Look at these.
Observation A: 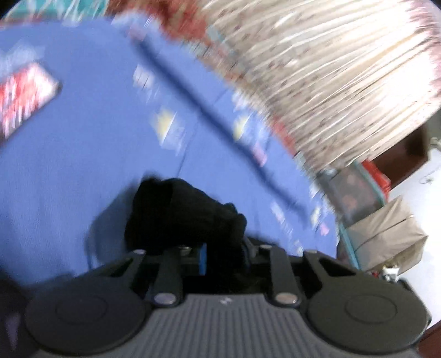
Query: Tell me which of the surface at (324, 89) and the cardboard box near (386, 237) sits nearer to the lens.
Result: The cardboard box near (386, 237)
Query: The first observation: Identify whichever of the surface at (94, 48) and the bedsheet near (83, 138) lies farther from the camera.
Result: The surface at (94, 48)
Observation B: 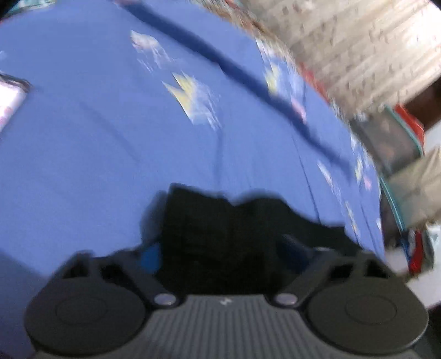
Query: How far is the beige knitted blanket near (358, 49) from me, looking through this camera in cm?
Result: 91.6 centimetres
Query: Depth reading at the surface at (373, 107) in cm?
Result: 120.4 centimetres
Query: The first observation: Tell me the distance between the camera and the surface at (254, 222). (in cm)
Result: 50.1 centimetres
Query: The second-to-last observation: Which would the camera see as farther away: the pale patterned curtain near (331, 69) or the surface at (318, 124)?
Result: The surface at (318, 124)
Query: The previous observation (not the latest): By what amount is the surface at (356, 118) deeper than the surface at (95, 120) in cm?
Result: 108.5 centimetres
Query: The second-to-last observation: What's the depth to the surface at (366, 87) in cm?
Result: 115.0 centimetres
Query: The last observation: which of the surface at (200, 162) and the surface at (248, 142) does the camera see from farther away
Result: The surface at (248, 142)
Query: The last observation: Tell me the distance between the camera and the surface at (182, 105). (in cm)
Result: 26.2 centimetres
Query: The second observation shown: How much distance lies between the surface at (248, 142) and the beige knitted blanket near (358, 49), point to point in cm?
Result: 133.6 centimetres
